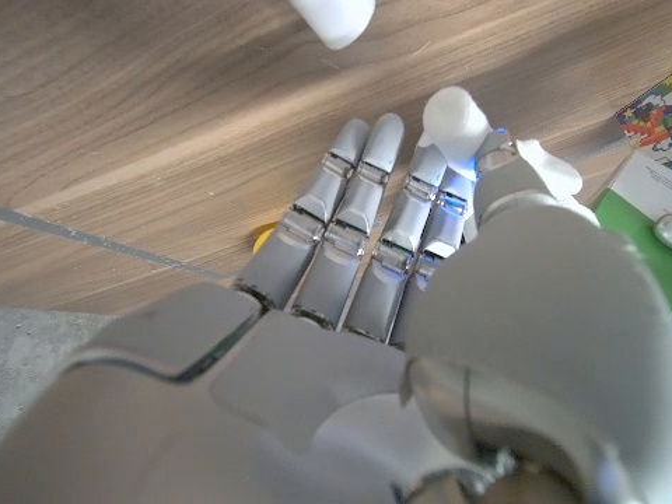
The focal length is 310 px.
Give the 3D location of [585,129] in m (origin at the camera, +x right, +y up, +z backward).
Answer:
(0.290, 0.132, -0.327)

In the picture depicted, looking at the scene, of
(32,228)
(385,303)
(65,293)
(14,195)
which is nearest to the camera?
(385,303)

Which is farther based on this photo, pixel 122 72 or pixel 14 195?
pixel 14 195

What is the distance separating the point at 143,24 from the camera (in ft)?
0.571

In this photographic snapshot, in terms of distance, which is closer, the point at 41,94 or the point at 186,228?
the point at 41,94

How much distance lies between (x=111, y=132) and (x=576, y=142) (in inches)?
18.17

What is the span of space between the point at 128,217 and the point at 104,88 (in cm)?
15.2

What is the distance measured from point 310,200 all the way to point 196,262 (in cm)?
39.2

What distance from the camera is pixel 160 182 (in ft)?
0.952

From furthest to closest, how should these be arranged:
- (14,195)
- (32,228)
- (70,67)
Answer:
(32,228) > (14,195) > (70,67)

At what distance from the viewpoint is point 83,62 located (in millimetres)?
187

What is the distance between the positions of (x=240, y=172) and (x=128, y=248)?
0.184 metres

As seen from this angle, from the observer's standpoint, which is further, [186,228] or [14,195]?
[186,228]

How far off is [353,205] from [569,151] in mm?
406

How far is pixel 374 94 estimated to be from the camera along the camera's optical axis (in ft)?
0.774

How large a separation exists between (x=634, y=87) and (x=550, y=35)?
6.15 inches

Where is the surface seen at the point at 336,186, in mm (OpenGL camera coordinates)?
(1, 22, -116)

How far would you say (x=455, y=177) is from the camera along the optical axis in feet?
0.398

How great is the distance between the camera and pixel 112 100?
21.1cm

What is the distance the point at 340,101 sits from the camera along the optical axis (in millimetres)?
238

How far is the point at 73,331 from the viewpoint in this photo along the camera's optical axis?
53.9 centimetres

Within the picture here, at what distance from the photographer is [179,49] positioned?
0.187 metres

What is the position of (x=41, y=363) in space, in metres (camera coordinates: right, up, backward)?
(-0.403, -0.144, -0.488)
